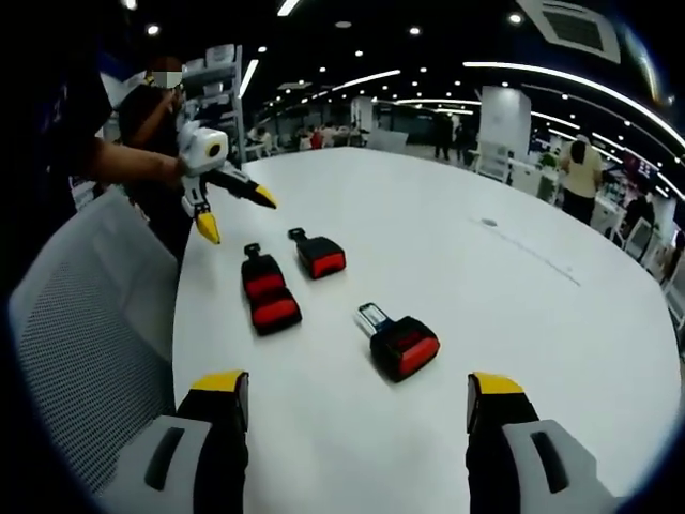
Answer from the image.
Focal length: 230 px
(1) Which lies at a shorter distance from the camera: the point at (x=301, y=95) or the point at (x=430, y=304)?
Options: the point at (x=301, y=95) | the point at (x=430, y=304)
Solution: the point at (x=430, y=304)
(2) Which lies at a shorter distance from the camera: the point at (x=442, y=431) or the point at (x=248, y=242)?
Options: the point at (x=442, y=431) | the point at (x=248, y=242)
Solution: the point at (x=442, y=431)
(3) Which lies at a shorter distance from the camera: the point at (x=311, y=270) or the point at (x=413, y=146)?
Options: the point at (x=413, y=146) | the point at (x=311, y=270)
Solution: the point at (x=311, y=270)
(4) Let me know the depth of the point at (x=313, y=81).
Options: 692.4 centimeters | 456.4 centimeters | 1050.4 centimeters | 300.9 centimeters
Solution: 456.4 centimeters
